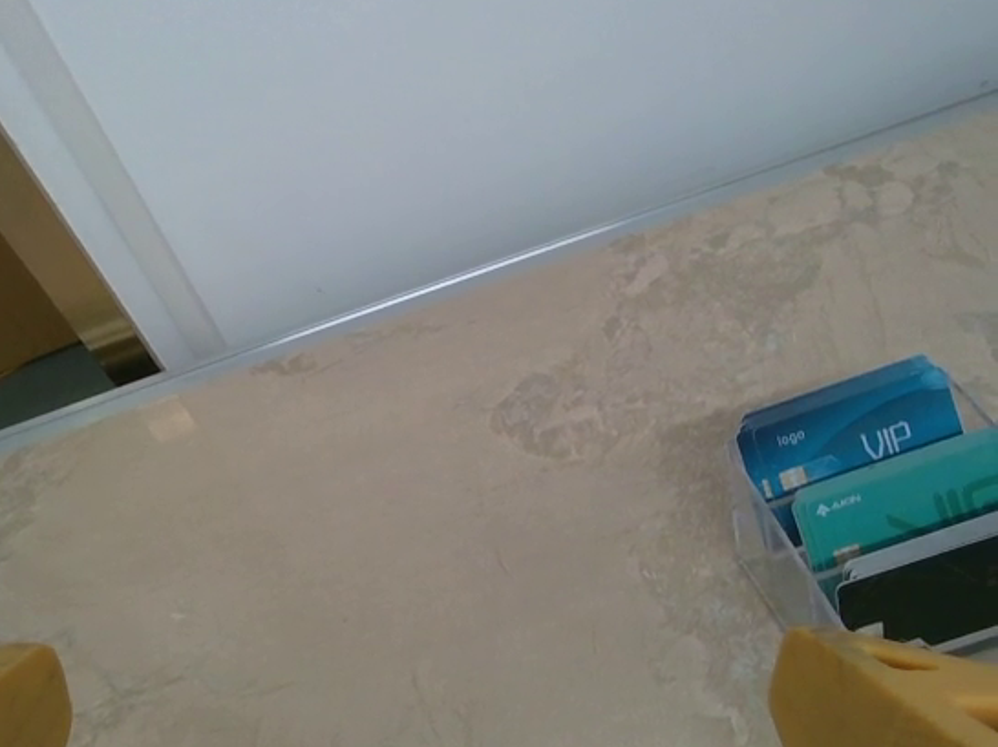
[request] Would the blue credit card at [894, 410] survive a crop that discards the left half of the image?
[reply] yes
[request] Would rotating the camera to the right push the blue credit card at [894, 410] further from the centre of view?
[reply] no
